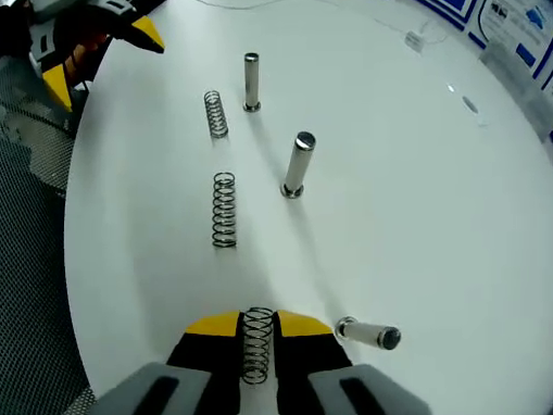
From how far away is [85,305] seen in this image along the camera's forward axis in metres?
0.121

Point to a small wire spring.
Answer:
[255,354]

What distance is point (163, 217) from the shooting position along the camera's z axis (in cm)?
15.6

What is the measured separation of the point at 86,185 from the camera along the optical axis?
161mm

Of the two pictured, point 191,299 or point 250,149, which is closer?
point 191,299

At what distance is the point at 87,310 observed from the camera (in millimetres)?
120

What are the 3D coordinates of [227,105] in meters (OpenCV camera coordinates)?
(-0.046, -0.099, 0.205)

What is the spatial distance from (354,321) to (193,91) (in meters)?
0.256

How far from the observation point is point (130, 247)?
14.5cm

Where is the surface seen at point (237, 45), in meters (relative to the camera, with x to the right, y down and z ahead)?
(-0.050, -0.226, 0.257)

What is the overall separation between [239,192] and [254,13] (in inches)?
15.21

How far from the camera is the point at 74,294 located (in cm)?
12.2

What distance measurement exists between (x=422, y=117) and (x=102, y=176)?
357 mm

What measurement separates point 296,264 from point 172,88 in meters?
0.224

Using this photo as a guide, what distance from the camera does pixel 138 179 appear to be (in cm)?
16.7

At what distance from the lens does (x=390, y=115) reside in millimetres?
220

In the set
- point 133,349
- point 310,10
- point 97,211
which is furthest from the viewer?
point 310,10

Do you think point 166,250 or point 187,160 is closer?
point 166,250
